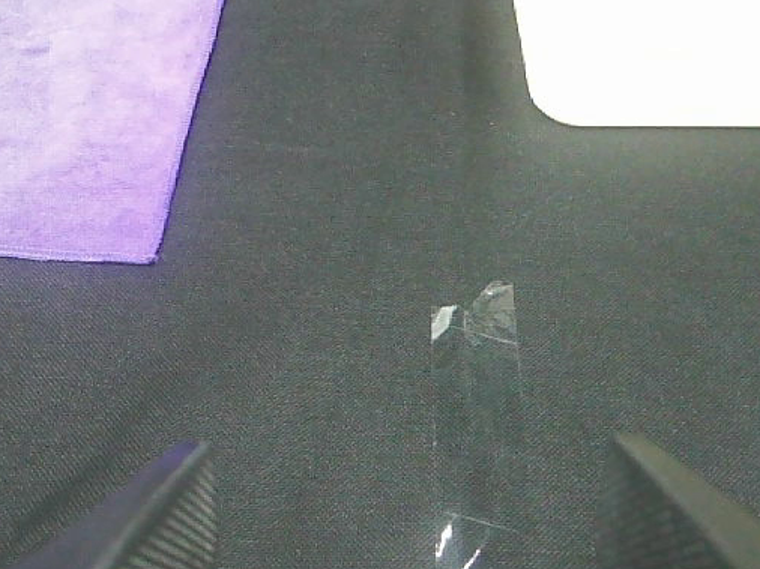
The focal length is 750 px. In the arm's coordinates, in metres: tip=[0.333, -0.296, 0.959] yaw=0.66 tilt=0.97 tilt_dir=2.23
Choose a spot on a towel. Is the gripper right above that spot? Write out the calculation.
Towel: at (60, 107)
Where the gripper would land: below the image
Error right in the image ≈ -0.205 m
Error up in the image ≈ 0.323 m
Image right, in the arm's axes = (cos(yaw), sin(yaw)) = (cos(0.66), sin(0.66)) = (0.790, 0.613)
Image up, in the arm's axes = (-sin(yaw), cos(yaw)) = (-0.613, 0.790)
Move = error right × image right + error up × image up = -0.205 × (0.790, 0.613) + 0.323 × (-0.613, 0.790) = (-0.360, 0.130) m
Goal = tip + move = (0.333, -0.296) + (-0.360, 0.130) = (-0.027, -0.166) m
Length of the move = √((-0.360)² + 0.130²) = 0.383 m
Lined up (within 0.02 m)? 0.383 ≥ 0.02, so no
